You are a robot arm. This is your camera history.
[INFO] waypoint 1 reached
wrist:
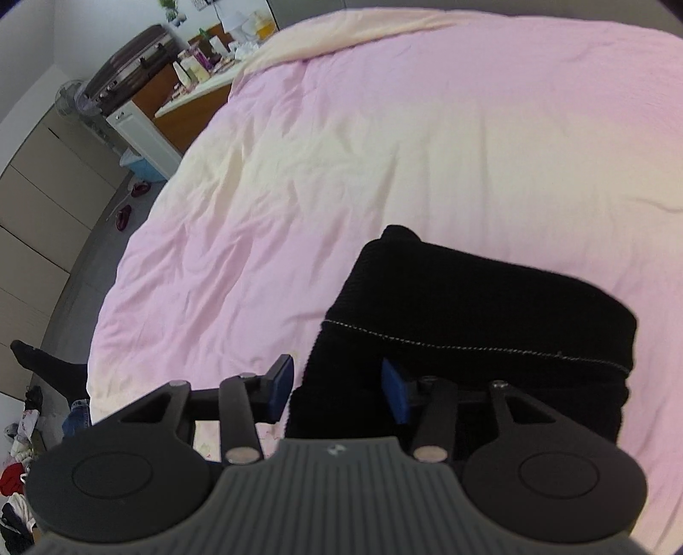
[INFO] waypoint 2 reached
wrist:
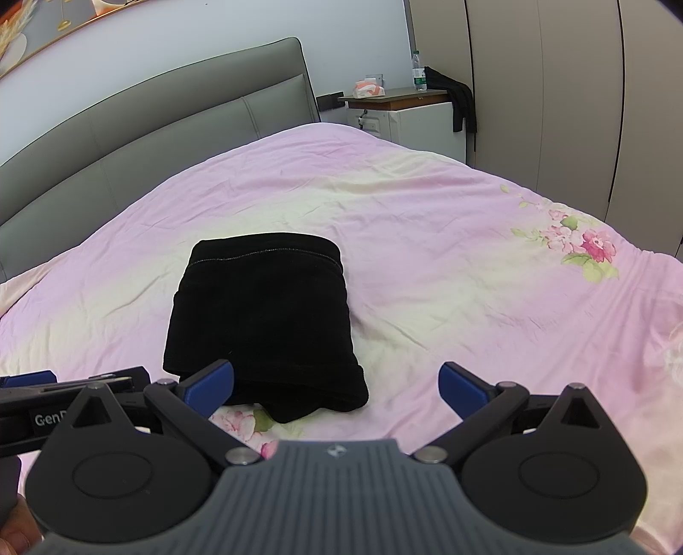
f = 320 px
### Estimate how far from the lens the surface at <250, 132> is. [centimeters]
128 centimeters.

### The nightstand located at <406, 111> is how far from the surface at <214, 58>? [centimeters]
97 centimeters.

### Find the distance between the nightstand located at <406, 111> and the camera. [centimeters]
142 centimeters.

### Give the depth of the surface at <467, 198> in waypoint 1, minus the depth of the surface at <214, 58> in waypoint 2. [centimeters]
-77 centimeters.

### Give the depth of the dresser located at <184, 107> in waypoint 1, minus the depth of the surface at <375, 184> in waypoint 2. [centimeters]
41 centimeters.

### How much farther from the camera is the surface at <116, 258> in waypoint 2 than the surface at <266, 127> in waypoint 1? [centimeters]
24 centimeters.

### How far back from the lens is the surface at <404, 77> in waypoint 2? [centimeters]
174 centimeters.

